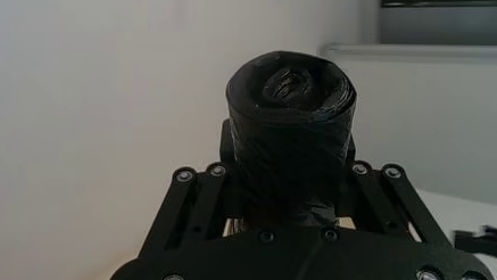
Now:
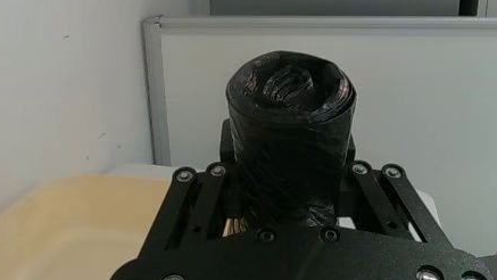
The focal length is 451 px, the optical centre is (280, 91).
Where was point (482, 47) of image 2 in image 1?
out of view
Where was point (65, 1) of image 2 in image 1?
[267, 30]
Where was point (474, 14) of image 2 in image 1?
out of view
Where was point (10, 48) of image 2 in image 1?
[230, 65]
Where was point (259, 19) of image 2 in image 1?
[429, 48]
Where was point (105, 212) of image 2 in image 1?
hidden
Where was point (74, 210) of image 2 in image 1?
hidden
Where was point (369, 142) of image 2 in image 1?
out of view
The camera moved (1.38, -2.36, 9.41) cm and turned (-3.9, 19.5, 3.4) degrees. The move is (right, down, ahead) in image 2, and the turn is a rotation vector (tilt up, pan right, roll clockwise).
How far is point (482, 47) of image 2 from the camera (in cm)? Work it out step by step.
Match in image 1: out of view, so can't triangulate
Depth ≈ 78.5 cm
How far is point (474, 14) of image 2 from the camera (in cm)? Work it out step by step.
Match in image 1: out of view, so can't triangulate
Depth ≈ 105.4 cm
